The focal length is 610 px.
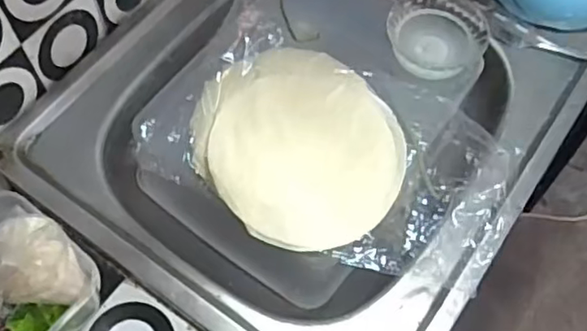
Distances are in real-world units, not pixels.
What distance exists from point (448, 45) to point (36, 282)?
0.502m

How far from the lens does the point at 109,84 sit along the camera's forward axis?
723 millimetres

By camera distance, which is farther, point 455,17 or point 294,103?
point 455,17

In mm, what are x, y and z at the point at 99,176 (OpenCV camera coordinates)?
(-213, 13, 670)

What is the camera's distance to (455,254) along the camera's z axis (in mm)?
628

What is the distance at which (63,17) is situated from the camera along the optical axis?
675 millimetres

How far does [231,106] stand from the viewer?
63.6 centimetres

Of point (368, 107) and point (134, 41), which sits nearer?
point (368, 107)

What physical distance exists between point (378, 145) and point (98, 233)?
11.87 inches

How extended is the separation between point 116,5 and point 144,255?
12.38 inches

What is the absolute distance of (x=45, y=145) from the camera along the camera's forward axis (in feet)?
2.232

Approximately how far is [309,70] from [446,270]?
25.9 cm

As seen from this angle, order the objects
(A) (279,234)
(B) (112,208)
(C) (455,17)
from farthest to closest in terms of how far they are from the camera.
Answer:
1. (C) (455,17)
2. (B) (112,208)
3. (A) (279,234)

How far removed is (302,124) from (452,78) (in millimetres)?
194

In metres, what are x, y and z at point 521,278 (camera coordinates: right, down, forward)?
(0.555, 0.277, 1.492)

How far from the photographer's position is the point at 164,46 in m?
0.757

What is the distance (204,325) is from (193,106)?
0.228m

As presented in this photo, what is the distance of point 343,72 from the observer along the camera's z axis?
685 mm

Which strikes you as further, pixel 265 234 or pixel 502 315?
pixel 502 315

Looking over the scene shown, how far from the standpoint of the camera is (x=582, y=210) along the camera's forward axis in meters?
1.606

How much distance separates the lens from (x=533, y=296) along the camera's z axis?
1480 millimetres

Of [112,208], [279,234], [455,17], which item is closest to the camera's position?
[279,234]

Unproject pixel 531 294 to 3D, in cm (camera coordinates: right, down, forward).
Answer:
(57.6, 31.5, 148.3)
